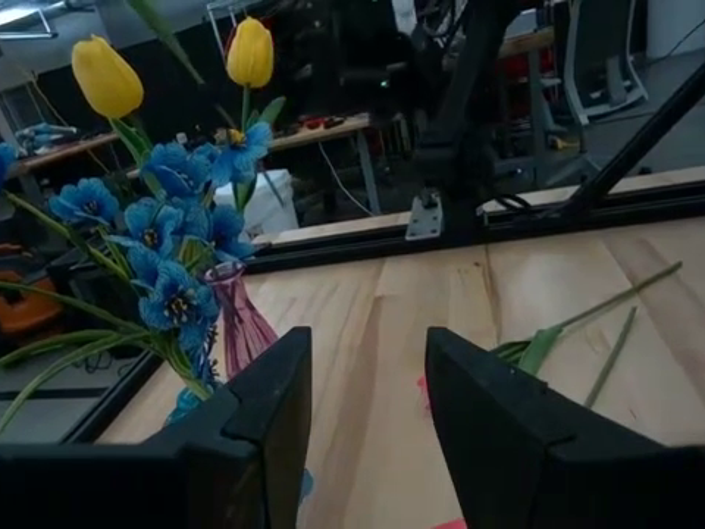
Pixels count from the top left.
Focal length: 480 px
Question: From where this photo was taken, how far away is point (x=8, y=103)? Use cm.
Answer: 432.8 centimeters

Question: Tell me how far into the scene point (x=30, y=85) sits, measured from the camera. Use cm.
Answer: 435.2 centimeters

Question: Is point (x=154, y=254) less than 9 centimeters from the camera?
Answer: no

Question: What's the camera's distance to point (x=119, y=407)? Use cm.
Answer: 50.5 centimeters

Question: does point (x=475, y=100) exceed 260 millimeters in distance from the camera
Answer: yes

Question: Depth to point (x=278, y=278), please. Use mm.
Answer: 741 millimeters

